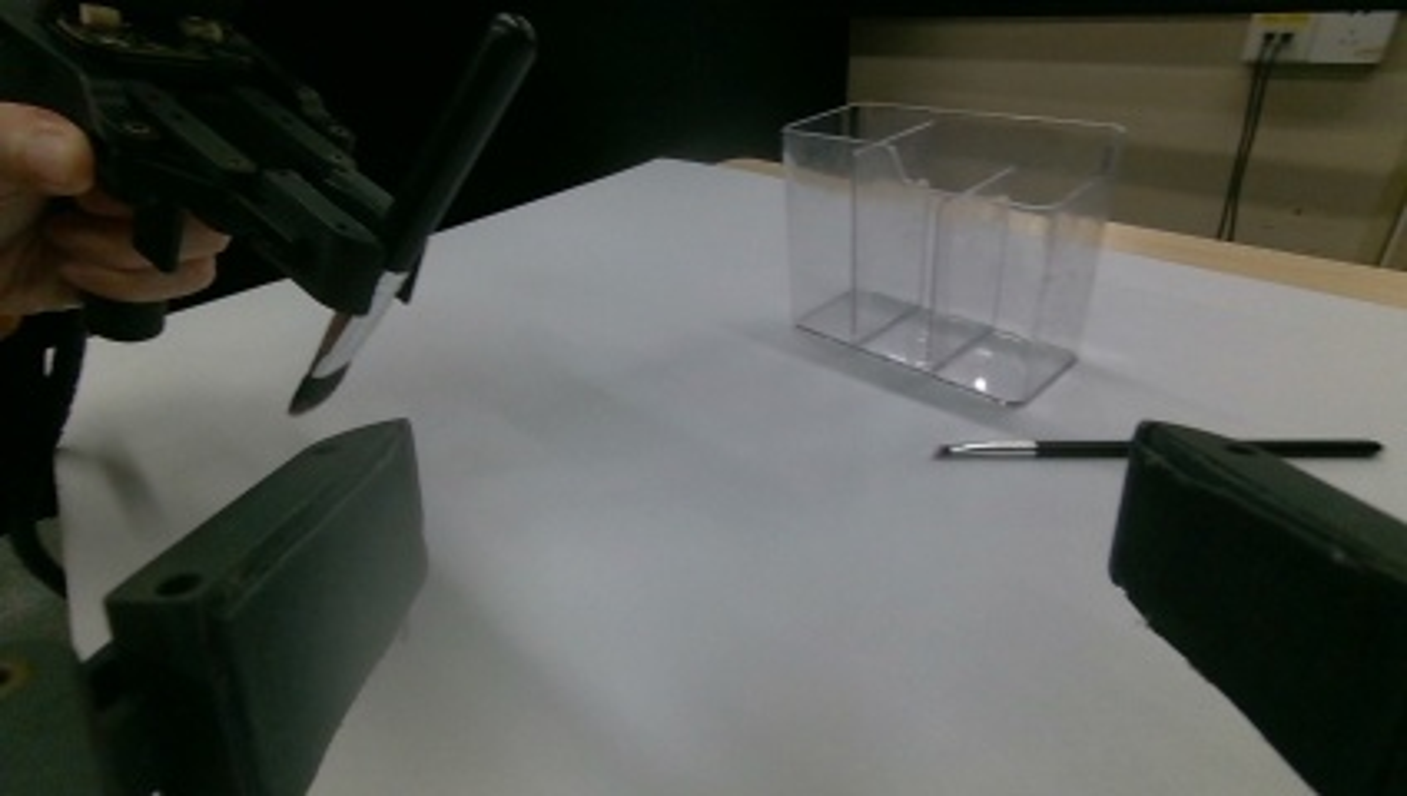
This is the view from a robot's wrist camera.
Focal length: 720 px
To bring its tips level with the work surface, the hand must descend 11.0 cm.
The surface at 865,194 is 7.8 cm above the work surface.
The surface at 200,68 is 15.9 cm above the work surface.
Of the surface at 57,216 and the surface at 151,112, the surface at 57,216 is lower.
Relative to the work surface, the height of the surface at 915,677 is 0.0 cm.
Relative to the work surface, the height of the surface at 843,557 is 0.0 cm.
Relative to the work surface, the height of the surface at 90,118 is 15.4 cm.
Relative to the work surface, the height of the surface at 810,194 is 7.2 cm.
